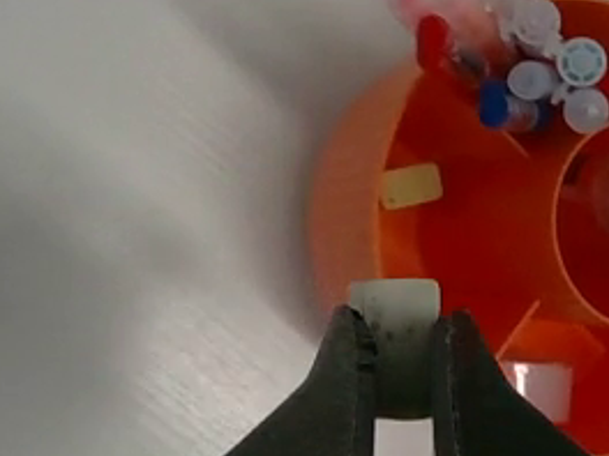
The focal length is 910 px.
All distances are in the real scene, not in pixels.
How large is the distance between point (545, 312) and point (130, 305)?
0.145 m

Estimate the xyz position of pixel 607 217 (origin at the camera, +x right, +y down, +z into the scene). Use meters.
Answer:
(0.091, -0.003, 0.263)

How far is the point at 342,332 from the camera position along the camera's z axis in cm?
13.2

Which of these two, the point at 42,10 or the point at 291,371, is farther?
the point at 291,371

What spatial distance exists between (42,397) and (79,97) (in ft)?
0.339

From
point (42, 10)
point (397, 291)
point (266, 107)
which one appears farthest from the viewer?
point (266, 107)

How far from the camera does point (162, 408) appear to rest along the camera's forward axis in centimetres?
33.2

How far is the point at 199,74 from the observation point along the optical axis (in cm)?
33.8

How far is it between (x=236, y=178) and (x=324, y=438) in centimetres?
25.4

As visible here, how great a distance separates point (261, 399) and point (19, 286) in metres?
0.094

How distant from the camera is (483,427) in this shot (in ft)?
0.307

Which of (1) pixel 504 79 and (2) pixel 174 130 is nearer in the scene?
(1) pixel 504 79

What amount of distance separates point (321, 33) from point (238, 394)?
0.461 feet

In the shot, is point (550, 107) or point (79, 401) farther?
point (79, 401)

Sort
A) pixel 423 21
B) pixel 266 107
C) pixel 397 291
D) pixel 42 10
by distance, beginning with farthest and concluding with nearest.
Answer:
pixel 266 107
pixel 42 10
pixel 423 21
pixel 397 291

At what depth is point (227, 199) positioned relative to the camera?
1.116 feet

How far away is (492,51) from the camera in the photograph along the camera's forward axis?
0.725 ft

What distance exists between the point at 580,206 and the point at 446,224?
5.2 centimetres

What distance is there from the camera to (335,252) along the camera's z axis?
0.978ft

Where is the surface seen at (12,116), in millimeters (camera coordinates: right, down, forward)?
(-98, -38, 320)

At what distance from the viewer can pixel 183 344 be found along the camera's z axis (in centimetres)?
33.5

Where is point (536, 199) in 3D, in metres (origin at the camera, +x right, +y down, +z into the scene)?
(0.066, -0.008, 0.253)

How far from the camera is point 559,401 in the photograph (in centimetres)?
30.1
